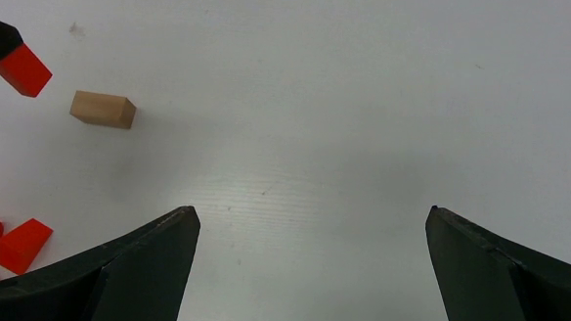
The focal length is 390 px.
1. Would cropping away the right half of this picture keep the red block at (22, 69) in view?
Yes.
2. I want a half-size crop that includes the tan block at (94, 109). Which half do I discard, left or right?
Right.
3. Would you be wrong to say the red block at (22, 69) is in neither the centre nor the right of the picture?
No.
